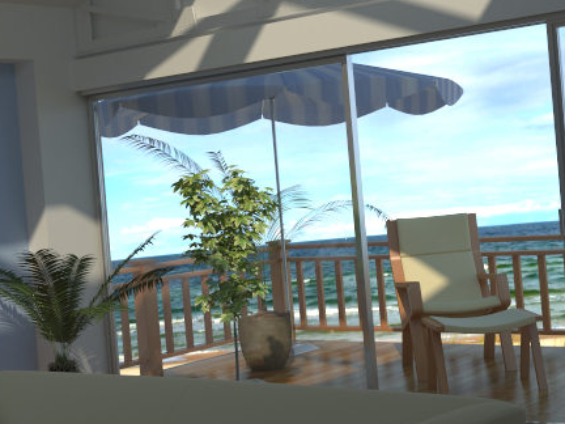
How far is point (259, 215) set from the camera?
6.91m

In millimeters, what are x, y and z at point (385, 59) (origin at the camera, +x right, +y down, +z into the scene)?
(1130, -1676, 12660)

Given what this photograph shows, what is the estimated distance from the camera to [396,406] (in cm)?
334

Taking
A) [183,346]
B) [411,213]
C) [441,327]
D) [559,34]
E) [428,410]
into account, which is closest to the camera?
[428,410]

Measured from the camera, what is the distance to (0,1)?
7339mm

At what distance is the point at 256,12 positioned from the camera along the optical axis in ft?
22.0

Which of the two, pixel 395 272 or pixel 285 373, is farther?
pixel 395 272

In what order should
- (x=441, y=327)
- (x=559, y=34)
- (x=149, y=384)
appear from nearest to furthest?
(x=149, y=384)
(x=559, y=34)
(x=441, y=327)

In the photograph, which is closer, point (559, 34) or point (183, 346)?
point (559, 34)

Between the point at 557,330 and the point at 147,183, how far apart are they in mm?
2933

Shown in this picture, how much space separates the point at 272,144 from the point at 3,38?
6.21 ft

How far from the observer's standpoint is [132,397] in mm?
4037

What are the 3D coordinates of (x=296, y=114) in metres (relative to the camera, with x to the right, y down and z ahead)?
(0.08, -0.56, 6.67)

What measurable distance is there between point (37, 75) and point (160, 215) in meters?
1.19

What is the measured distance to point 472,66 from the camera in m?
12.4

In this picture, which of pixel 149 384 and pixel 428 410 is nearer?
pixel 428 410

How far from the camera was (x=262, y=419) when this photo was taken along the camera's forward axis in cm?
360

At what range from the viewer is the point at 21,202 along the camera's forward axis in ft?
25.1

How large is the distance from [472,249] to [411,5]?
8.12 feet

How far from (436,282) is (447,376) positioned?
0.76 m

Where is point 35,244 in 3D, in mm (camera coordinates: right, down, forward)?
(-1576, 202, 7629)

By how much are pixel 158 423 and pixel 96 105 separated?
14.0ft

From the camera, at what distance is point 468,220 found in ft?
26.1
